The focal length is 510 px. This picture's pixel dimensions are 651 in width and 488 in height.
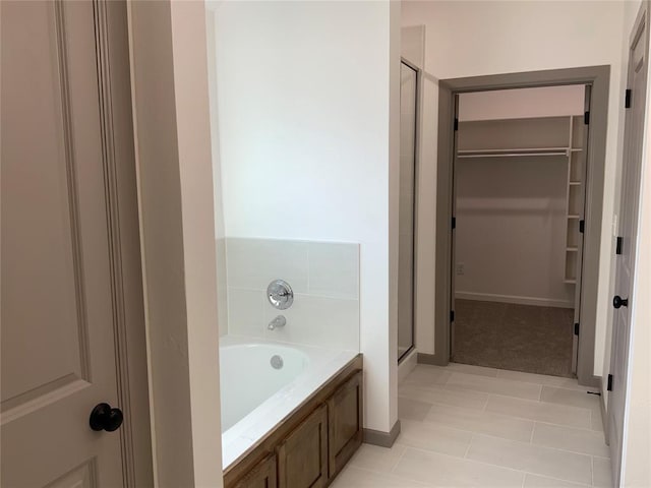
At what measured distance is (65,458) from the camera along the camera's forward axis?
45.2 inches

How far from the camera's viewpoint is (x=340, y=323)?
287cm

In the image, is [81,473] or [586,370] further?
[586,370]

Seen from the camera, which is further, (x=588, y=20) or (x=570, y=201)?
(x=570, y=201)

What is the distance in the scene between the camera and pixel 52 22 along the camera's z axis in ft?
3.66

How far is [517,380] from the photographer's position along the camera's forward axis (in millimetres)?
3809

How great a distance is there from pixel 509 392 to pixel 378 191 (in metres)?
1.88

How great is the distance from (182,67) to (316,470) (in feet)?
6.15

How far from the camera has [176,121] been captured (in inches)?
48.9

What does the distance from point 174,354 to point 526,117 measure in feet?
16.5

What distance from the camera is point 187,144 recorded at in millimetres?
1276

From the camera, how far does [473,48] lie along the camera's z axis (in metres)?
3.74

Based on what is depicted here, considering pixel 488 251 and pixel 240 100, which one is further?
pixel 488 251

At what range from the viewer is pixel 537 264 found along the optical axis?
576 cm

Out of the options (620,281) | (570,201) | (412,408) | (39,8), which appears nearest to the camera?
(39,8)

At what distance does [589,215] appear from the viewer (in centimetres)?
353

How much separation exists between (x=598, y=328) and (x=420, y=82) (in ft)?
7.13

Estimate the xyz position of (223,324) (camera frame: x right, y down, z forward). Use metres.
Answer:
(-0.63, 0.50, 3.16)

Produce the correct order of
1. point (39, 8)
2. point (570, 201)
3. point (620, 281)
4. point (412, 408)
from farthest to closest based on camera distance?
point (570, 201) > point (412, 408) > point (620, 281) > point (39, 8)

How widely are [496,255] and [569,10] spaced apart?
9.99ft

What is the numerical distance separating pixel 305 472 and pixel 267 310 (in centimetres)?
103

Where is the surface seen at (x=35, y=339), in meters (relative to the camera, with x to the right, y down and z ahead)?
(-0.62, 0.20, 1.10)

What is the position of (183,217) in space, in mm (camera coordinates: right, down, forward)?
(-353, -67, 1281)
